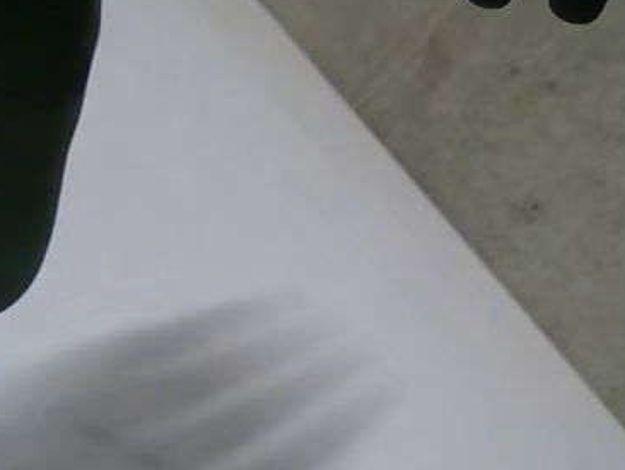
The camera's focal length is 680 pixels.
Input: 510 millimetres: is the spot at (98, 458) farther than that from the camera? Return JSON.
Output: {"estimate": false}
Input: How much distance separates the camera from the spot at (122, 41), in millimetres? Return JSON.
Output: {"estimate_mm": 455}
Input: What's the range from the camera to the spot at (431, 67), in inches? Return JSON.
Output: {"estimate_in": 27.5}
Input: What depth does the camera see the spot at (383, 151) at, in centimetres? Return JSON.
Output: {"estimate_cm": 71.7}
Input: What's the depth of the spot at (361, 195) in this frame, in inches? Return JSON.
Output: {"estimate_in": 22.4}
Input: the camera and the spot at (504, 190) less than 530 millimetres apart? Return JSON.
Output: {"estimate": false}
